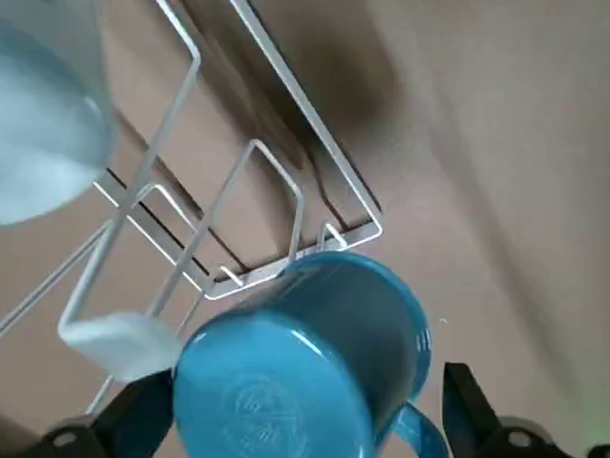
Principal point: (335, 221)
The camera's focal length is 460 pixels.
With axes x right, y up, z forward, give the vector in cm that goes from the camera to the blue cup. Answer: [-1.1, -4.3, 12.2]
